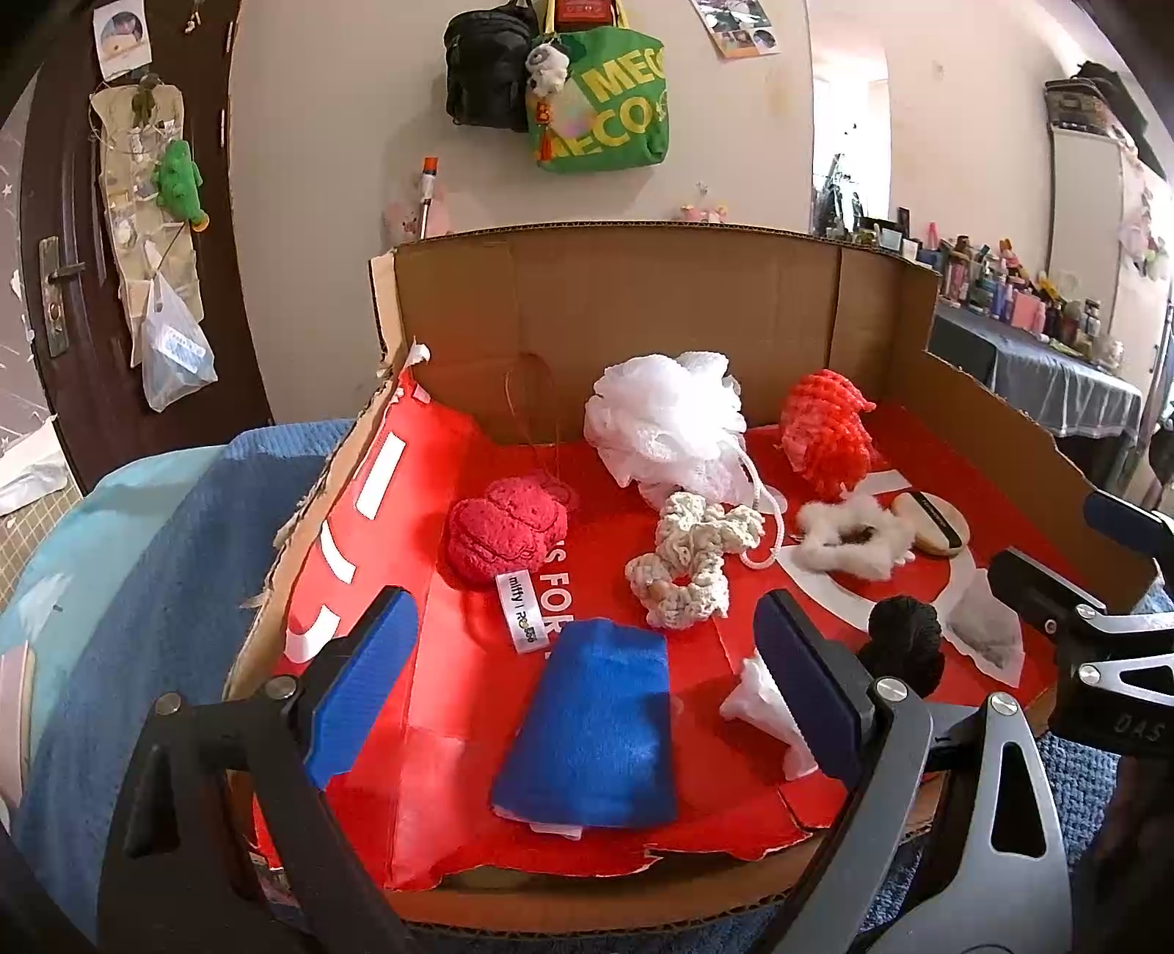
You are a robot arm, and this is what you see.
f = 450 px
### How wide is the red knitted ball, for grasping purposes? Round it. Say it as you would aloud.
six centimetres

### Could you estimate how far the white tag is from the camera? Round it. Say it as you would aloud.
sixteen centimetres

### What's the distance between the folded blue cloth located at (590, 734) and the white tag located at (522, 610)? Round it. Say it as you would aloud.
six centimetres

